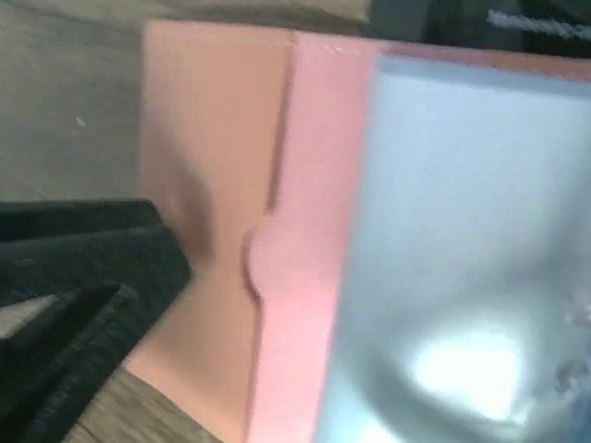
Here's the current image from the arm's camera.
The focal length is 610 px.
Between the card holder at pixel (207, 166) and pixel (582, 364), which is nearer the lens? Return JSON.
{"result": "pixel (582, 364)"}
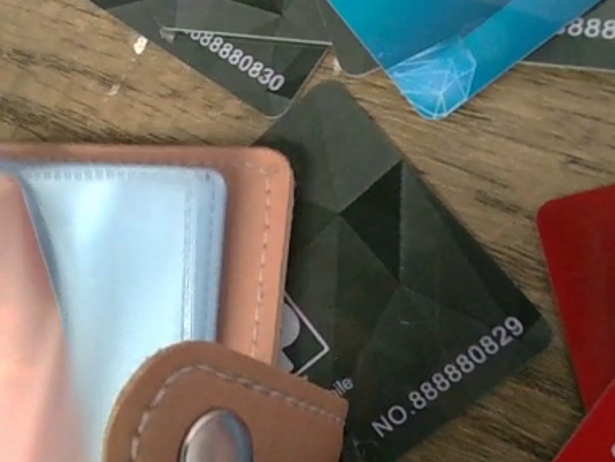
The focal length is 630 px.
Between the card holder at pixel (265, 236) and the shiny metal snap stud at pixel (218, 451), which is nearer the lens? Return JSON.
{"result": "shiny metal snap stud"}
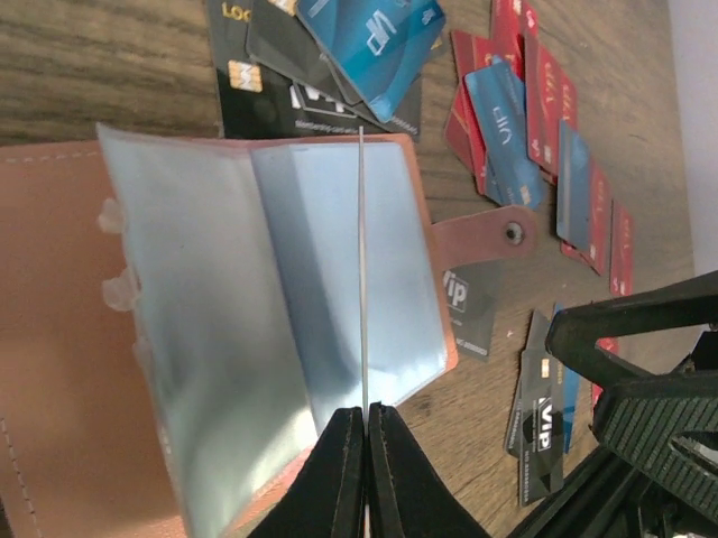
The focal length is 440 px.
Between the card holder at pixel (56, 369) and pixel (370, 398), which is nearer the lens? Return JSON.
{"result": "card holder at pixel (56, 369)"}
